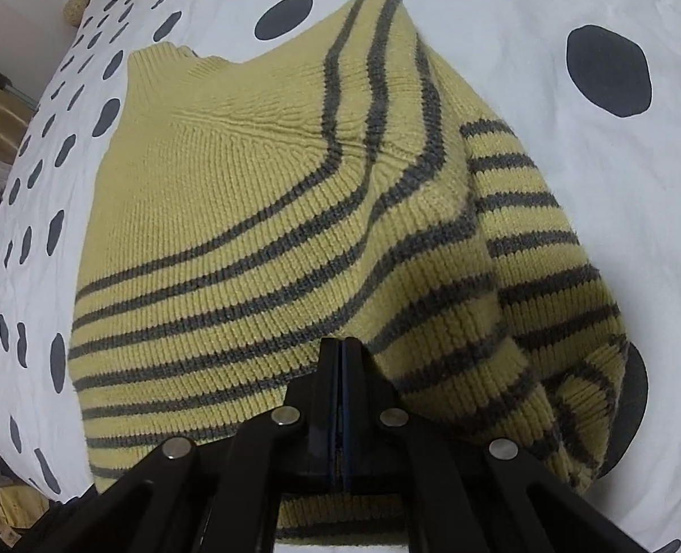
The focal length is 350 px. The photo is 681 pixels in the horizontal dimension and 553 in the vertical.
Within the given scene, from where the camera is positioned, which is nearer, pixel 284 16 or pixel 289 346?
pixel 289 346

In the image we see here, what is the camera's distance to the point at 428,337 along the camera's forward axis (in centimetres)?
9.4

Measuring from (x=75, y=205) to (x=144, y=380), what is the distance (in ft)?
0.965

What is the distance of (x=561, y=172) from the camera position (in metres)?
0.130

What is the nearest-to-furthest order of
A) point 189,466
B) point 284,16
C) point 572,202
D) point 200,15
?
point 189,466 < point 572,202 < point 284,16 < point 200,15

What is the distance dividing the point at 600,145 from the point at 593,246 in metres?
0.052

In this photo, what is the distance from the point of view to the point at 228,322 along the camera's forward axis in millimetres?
151

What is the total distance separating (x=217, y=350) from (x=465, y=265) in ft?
0.365

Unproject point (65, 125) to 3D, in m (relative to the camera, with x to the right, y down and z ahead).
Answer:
(-0.501, -0.265, 0.444)

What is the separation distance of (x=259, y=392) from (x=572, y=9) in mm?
287

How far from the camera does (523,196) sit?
12.2 cm

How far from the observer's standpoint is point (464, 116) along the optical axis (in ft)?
0.458

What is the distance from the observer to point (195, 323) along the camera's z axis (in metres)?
0.155

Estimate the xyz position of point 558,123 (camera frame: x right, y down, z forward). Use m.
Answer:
(0.106, -0.073, 0.134)

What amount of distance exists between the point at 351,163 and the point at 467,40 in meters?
0.118

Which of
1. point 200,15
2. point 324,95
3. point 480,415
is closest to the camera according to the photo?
point 480,415

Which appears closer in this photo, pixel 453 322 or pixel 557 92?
pixel 453 322

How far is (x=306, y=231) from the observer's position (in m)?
0.147

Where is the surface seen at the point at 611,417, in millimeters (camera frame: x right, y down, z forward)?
(97, 52, 91)

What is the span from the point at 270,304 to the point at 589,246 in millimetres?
139

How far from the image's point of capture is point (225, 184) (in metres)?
0.171

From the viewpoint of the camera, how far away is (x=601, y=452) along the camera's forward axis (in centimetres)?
9.0
